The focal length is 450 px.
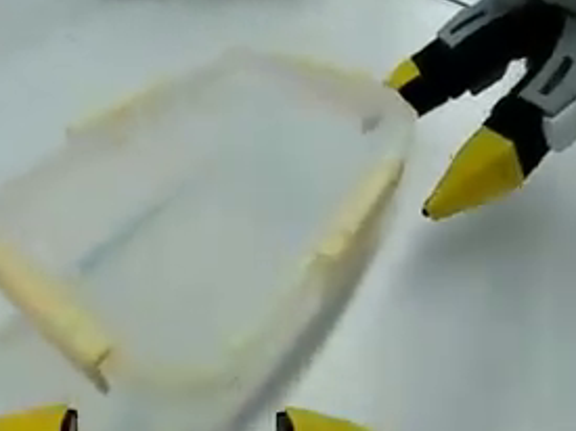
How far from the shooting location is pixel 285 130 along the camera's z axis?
299 millimetres

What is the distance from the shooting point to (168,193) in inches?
9.50

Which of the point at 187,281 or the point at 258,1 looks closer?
the point at 187,281

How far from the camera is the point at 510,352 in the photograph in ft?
0.60

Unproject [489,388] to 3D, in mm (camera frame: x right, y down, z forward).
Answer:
(92, 73, 171)

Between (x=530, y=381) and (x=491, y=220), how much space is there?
10.6 cm

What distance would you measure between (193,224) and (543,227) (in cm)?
21.8

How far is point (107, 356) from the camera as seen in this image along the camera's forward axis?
0.09 meters

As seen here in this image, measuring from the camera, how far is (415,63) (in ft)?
0.77

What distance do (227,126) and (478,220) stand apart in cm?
17.5

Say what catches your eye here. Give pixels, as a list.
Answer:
- clear plastic food container [191, 212]

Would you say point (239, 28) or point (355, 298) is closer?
point (355, 298)

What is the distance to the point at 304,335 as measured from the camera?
18.4 centimetres

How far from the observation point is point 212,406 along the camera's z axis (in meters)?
0.15

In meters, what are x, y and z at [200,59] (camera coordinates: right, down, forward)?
(-0.077, -0.144, 0.384)

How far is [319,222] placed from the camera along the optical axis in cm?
23.7

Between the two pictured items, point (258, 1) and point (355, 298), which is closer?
point (355, 298)

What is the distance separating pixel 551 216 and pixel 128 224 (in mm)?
268
